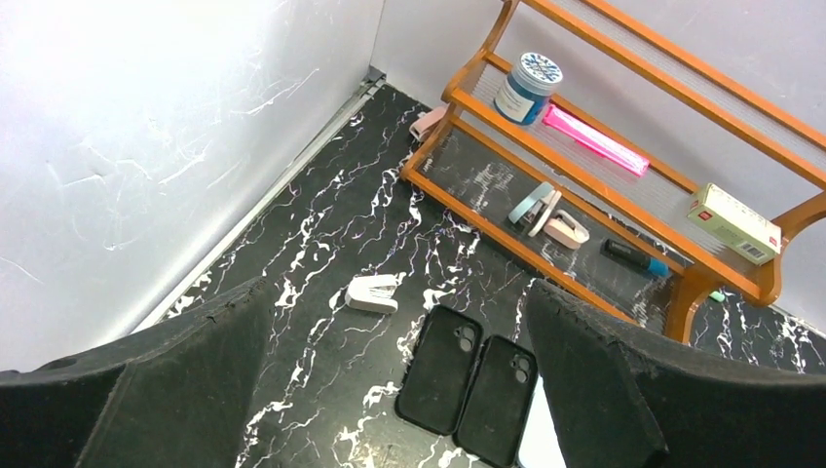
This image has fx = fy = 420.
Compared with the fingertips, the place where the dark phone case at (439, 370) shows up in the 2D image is lower.
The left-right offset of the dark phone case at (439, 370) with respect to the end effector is 4 cm right.
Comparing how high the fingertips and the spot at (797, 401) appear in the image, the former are higher.
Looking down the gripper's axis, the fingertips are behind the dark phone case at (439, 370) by 12 cm.
